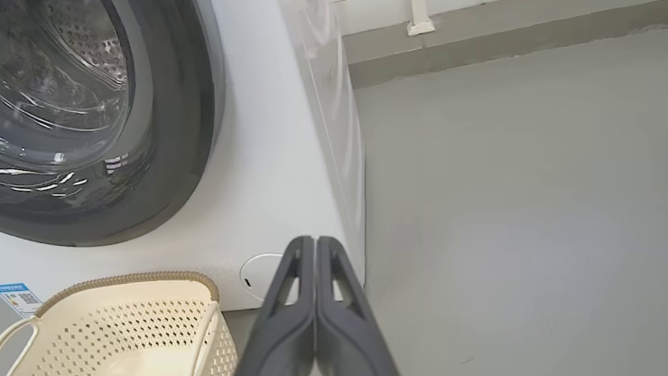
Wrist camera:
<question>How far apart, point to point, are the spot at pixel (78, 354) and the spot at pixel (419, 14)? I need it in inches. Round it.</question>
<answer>Approximately 39 inches.</answer>
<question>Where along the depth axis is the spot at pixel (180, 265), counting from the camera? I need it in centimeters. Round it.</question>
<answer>Approximately 57 centimeters.</answer>
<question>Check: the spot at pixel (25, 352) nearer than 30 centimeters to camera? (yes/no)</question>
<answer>No.</answer>
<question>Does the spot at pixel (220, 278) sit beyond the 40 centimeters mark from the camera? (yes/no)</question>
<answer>Yes.</answer>
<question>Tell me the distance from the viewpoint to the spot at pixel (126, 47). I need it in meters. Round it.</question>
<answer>Approximately 0.37 meters.</answer>
